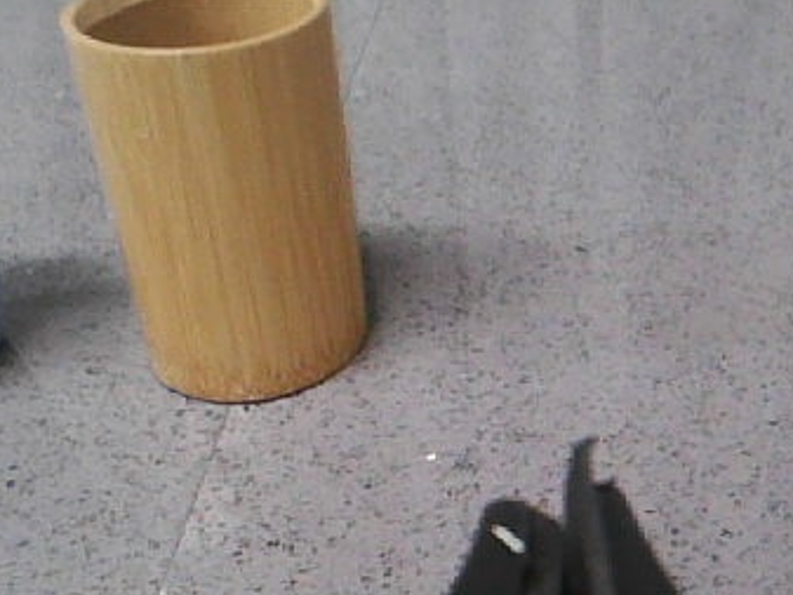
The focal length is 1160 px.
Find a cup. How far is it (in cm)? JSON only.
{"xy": [205, 71], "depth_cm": 33.9}
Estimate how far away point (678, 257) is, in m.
0.48
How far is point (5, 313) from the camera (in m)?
0.46
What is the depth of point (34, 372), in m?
0.42
